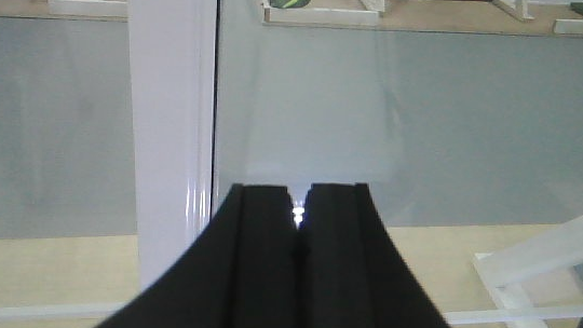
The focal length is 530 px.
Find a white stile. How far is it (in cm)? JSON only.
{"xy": [175, 65], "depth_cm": 50.5}
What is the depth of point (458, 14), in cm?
54.5
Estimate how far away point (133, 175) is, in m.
0.582
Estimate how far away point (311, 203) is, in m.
0.099
